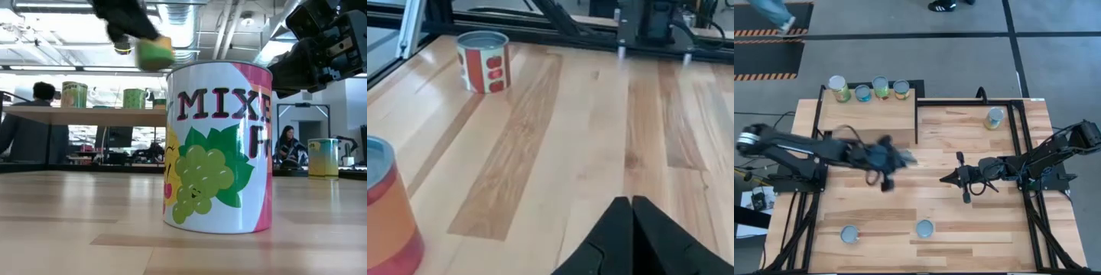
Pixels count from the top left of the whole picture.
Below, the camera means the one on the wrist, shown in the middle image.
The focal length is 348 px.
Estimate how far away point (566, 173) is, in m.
0.335
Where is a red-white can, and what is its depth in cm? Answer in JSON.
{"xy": [482, 62], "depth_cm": 42.0}
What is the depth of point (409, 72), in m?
0.477
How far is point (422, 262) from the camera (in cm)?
24.9
